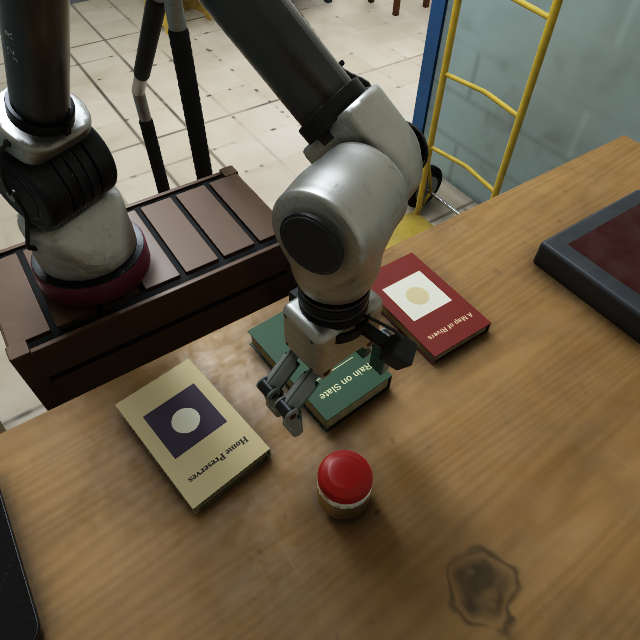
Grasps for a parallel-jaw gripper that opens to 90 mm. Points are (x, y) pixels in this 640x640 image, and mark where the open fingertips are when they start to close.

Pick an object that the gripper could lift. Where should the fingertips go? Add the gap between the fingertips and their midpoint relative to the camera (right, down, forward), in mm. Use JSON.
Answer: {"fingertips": [[307, 479], [380, 490]], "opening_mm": 84, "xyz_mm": [27, 186, 593]}

